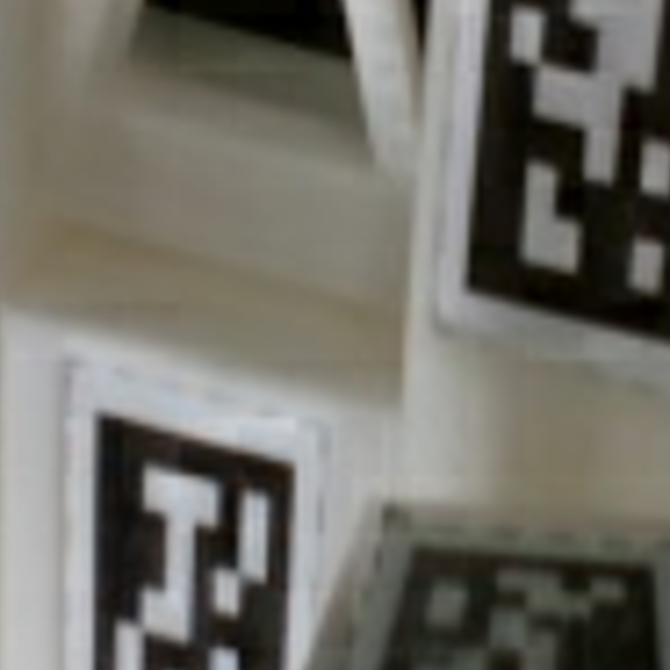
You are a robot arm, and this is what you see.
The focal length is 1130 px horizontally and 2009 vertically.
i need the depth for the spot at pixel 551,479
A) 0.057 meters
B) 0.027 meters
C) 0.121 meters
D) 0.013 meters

C

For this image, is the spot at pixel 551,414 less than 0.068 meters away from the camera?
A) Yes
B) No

B

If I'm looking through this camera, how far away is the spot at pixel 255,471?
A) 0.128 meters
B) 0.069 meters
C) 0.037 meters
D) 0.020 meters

A

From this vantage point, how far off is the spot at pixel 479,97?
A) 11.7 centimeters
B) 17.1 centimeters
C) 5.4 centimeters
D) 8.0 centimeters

A

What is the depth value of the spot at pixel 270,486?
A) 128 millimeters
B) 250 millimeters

A

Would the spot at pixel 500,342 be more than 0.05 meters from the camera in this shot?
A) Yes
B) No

A

